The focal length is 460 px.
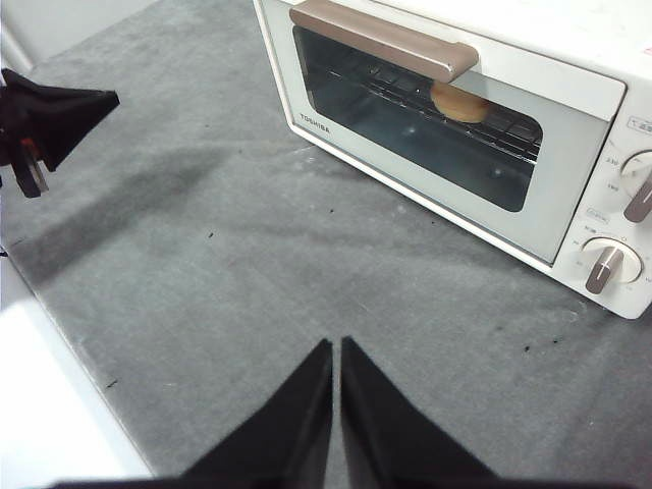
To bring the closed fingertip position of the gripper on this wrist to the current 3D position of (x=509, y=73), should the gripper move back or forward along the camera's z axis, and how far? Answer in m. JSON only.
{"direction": "forward", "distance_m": 0.135}

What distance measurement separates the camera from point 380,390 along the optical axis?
9.1 cm

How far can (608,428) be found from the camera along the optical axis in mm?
313

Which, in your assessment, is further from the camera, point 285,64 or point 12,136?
point 285,64

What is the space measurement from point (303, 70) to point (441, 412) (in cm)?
31.5

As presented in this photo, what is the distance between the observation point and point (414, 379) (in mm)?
350

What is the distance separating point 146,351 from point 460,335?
26.3cm

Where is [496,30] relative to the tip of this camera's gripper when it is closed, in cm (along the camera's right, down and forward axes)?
(8.6, -14.4, 12.5)

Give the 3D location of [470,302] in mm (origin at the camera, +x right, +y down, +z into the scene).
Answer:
(113, 49, 381)

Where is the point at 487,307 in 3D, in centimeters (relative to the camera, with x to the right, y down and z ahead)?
(12.5, 5.2, 37.6)

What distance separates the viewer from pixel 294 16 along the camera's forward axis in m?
0.33

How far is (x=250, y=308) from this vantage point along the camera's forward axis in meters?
0.41

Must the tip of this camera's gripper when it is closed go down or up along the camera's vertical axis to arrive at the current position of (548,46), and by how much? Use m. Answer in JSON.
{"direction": "up", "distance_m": 0.129}

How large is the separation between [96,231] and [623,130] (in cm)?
47.1

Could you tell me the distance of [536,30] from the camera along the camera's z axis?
240 millimetres

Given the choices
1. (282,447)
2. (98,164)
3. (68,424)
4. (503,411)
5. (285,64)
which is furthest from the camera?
(98,164)

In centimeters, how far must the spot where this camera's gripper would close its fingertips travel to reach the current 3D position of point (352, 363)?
1.9

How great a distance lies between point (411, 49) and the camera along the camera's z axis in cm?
26.9

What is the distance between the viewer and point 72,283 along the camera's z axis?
44.7cm

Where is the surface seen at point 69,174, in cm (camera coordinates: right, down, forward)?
(-31.1, -8.1, 54.4)

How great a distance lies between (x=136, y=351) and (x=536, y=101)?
35.9 cm

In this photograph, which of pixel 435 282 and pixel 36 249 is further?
pixel 36 249

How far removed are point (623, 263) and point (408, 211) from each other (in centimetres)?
19.5

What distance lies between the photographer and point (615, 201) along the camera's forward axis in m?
0.27

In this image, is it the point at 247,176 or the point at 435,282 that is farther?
the point at 247,176

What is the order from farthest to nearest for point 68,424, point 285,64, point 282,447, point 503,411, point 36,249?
1. point 36,249
2. point 285,64
3. point 68,424
4. point 503,411
5. point 282,447

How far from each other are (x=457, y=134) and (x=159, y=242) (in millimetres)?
318
